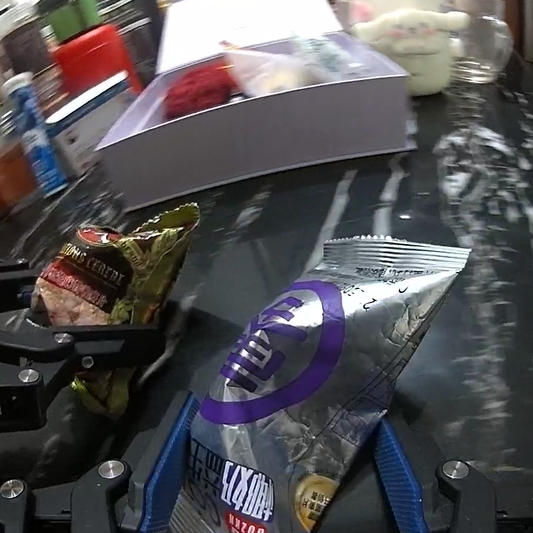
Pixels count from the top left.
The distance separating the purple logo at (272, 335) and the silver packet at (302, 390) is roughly 1.7 cm.
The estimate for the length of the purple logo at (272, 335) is 4.7 cm.
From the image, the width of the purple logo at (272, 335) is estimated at 2.6 cm.
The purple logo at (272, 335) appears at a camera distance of 9.6 cm.
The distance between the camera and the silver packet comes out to 9.4 cm.
